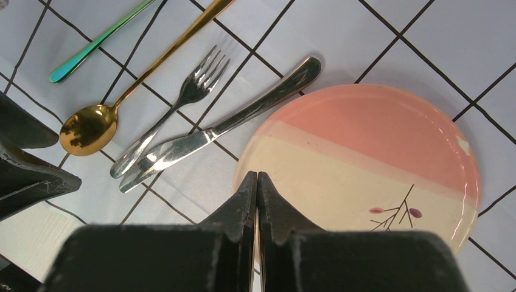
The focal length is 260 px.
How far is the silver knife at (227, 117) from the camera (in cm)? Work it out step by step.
Physical span ≈ 21.7 cm
Edges: (122, 180), (321, 63)
Apparent span = √((321 - 122)² + (180 - 63)²) = 231 px
Distance = focal length × physical span / apparent span = 260 × 21.7 / 231 = 24.4 cm
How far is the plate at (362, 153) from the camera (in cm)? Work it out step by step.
Physical span ≈ 19.3 cm
Edges: (251, 139), (480, 179)
Apparent span = √((480 - 251)² + (179 - 139)²) = 232 px
Distance = focal length × physical span / apparent span = 260 × 19.3 / 232 = 21.6 cm
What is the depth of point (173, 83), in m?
0.232
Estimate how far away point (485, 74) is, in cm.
20.5
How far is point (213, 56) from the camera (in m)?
0.223
